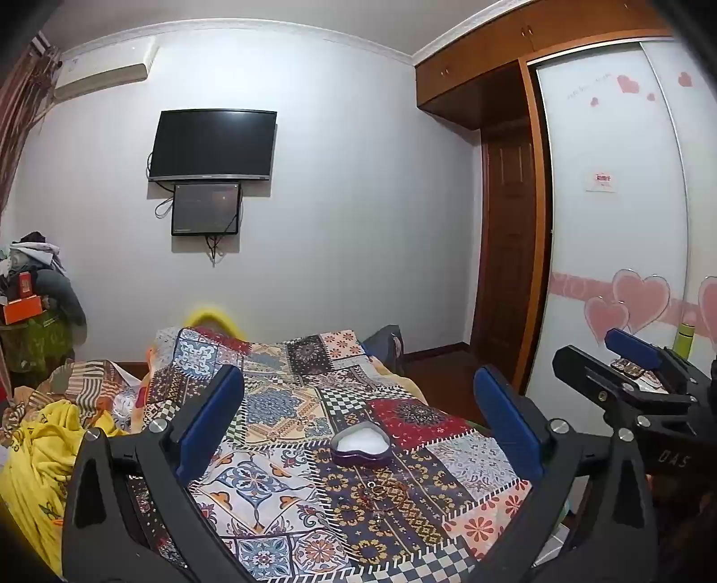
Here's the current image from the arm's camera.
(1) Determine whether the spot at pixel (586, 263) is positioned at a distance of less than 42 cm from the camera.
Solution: No.
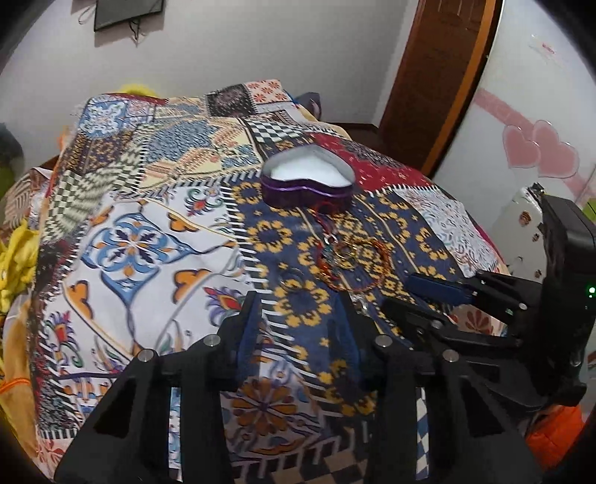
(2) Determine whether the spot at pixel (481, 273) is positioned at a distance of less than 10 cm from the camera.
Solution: No.
